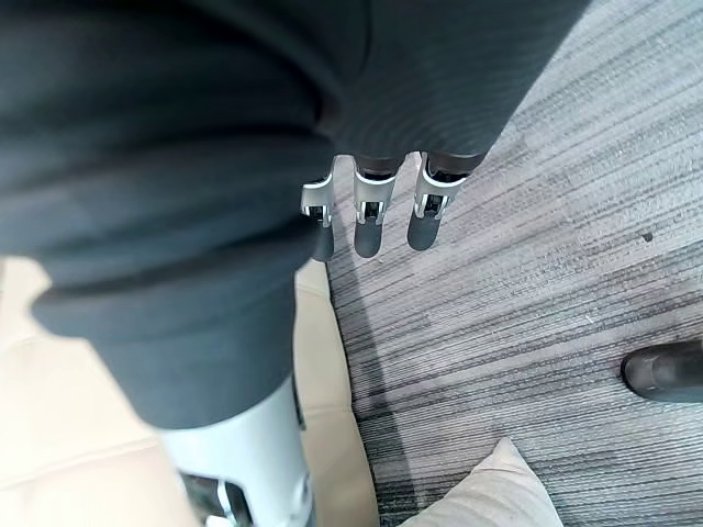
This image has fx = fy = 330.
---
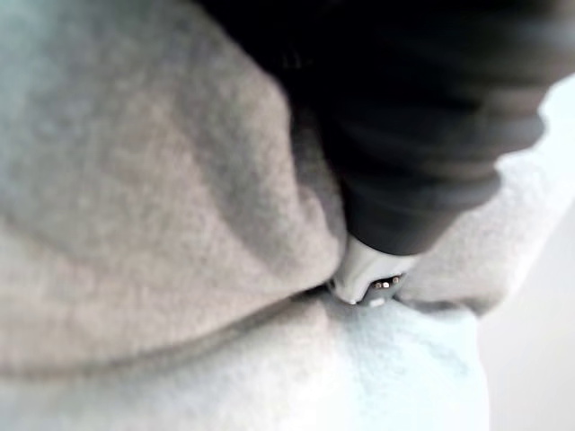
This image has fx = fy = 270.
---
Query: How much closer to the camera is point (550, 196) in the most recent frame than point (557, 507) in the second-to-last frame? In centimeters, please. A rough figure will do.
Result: 32 centimetres
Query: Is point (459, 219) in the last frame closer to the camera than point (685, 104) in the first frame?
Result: yes
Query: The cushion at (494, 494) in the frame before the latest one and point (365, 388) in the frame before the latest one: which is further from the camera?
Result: point (365, 388) in the frame before the latest one
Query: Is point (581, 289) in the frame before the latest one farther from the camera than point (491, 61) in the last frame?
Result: yes
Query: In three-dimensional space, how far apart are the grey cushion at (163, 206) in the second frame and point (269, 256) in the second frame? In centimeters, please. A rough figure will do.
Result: ~3 centimetres
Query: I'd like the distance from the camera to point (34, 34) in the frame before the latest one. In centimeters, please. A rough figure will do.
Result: ~3 centimetres
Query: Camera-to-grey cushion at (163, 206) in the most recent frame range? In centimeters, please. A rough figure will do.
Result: ~6 centimetres
